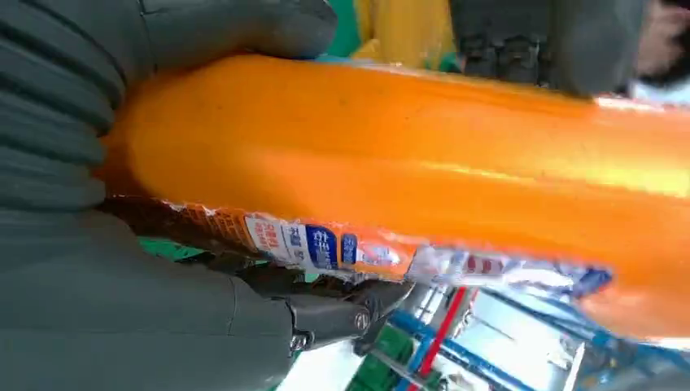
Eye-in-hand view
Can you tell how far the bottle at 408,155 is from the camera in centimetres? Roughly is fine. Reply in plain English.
That's 10 centimeters.
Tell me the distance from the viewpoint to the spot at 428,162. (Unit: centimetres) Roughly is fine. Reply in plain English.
The camera is 10 centimeters from the spot at 428,162.
